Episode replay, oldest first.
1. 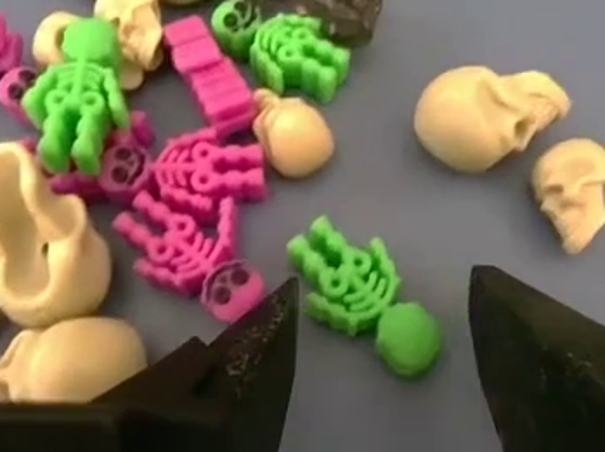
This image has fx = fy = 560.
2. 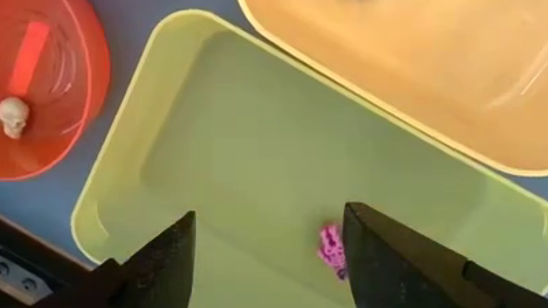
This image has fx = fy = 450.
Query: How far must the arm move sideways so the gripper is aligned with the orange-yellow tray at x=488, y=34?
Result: 4.6 inches to the right
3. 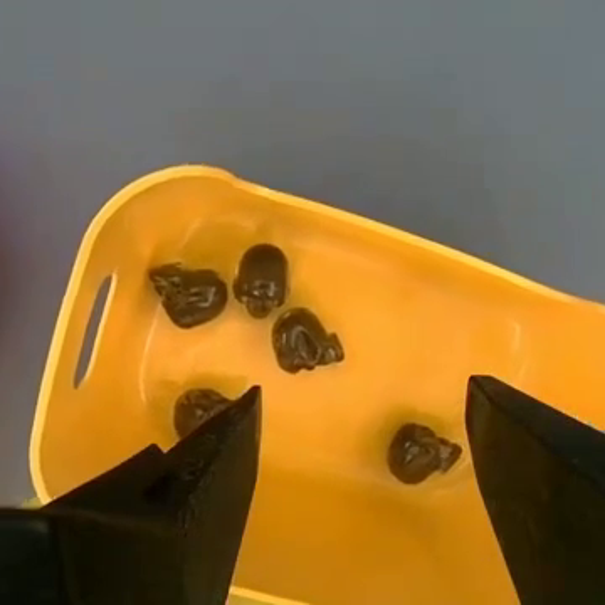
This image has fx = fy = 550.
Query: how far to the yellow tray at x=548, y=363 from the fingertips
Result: 4.1 inches
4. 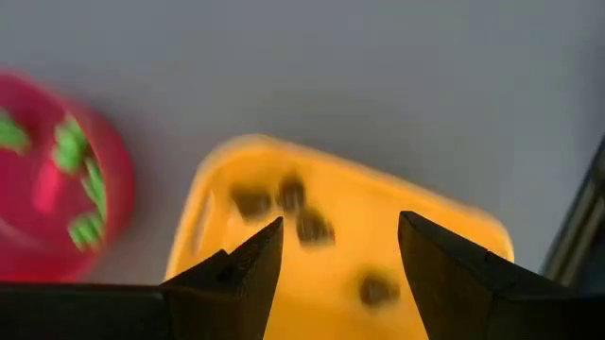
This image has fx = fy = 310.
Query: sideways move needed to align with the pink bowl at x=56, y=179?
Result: 6.4 inches to the left
